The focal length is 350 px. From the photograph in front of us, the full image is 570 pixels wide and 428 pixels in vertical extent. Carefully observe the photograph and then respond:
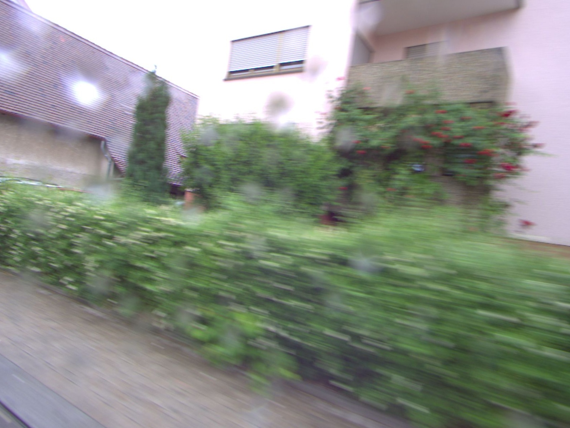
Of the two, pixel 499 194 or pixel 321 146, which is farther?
pixel 499 194

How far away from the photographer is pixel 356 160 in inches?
362

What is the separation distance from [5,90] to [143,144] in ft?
33.0

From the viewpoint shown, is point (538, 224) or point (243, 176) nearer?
point (243, 176)

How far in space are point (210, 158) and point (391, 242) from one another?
5.58 meters

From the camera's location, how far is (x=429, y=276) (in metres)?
2.42

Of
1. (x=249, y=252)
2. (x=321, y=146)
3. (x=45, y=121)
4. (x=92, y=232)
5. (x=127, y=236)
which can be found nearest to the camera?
(x=249, y=252)

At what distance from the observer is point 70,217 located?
4.58 m

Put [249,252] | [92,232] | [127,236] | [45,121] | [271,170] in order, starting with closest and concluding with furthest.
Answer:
[249,252] → [127,236] → [92,232] → [271,170] → [45,121]

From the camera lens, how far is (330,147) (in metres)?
8.15

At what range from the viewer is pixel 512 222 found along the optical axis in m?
8.98

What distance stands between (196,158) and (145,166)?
1249mm

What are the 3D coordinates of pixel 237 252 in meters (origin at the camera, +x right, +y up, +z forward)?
(-0.44, -0.34, 3.17)

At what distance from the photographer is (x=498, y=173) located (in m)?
7.73

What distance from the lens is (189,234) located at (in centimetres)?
359

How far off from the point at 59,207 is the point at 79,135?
12300 millimetres

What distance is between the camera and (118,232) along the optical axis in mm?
4014

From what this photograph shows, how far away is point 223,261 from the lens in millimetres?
3468

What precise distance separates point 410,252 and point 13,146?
51.9 feet

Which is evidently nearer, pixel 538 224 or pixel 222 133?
pixel 222 133

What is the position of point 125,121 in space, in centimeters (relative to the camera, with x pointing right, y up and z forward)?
(-815, 453, 1778)

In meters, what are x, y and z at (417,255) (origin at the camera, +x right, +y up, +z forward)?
(0.97, -0.29, 2.61)

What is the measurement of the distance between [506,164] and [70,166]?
15999 millimetres
